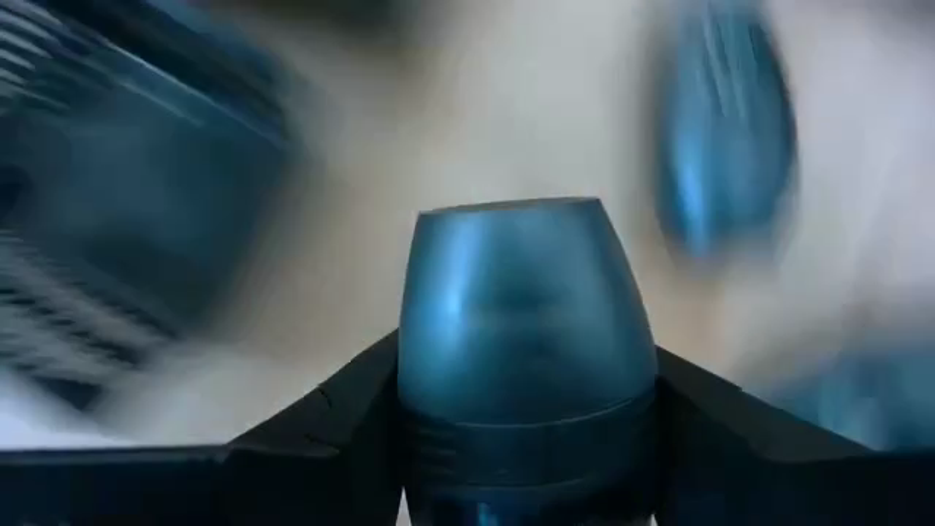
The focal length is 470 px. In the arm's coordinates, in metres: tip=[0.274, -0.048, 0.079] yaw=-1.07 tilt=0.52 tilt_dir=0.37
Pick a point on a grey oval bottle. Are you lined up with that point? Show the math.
Grey oval bottle: at (523, 329)
Spot straight below the gripper: (515, 350)
Offset right in the picture: about -0.005 m
Offset up in the picture: about 0.003 m
Picture right, in the arm's axes = (cos(yaw), sin(yaw)) = (cos(-1.07), sin(-1.07)) = (0.480, -0.877)
Picture up, in the arm's axes = (-sin(yaw), cos(yaw)) = (0.877, 0.480)
Move = offset right * picture right + offset up * picture up = -0.005 * (0.480, -0.877) + 0.003 * (0.877, 0.480) = (0.000, 0.006) m
Goal = tip + move = (0.274, -0.048) + (0.000, 0.006) = (0.274, -0.042) m
Distance to move = sqrt(0.000^2 + 0.006^2) = 0.006 m
Lined up (within 0.02 m)? 0.006 < 0.02, so yes
